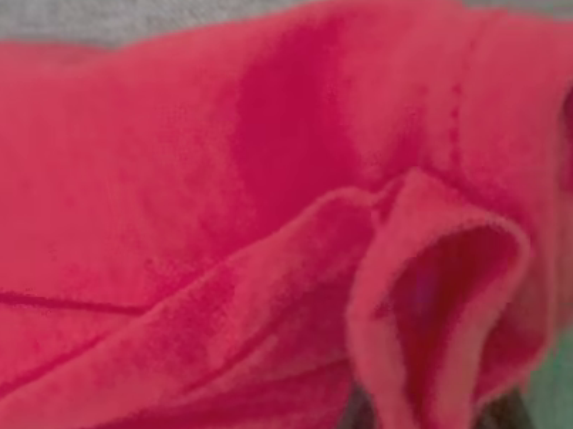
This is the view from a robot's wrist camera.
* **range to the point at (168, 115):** 98 mm
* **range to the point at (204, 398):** 100 mm
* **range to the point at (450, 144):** 77 mm
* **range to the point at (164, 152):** 100 mm
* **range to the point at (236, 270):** 94 mm
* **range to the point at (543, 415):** 90 mm
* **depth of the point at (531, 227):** 73 mm
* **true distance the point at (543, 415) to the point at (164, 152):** 63 mm
